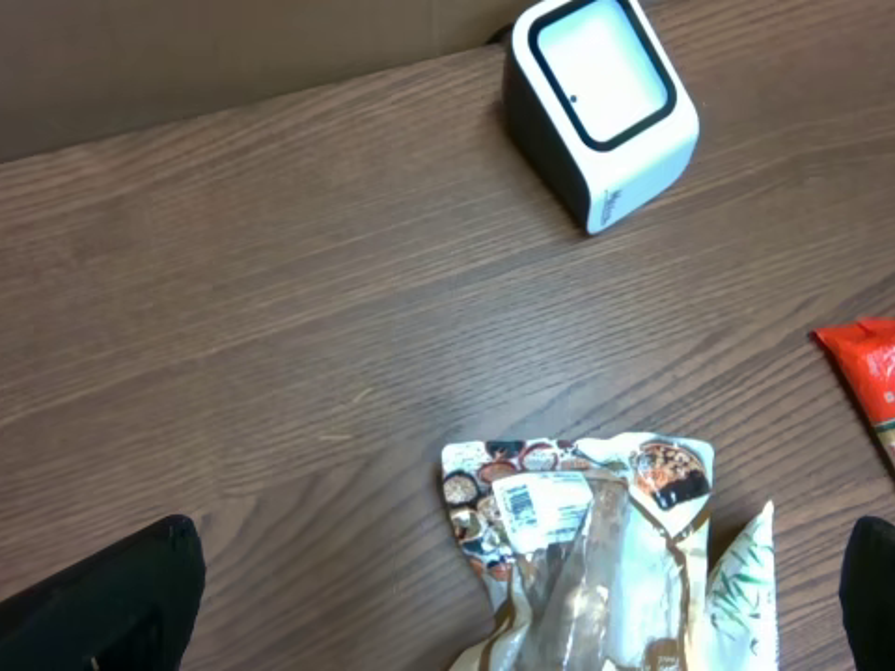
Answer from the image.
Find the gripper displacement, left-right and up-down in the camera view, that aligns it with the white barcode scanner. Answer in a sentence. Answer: That's 4.8 cm to the right and 4.2 cm up.
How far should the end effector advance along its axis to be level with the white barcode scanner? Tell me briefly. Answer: Approximately 30.4 cm.
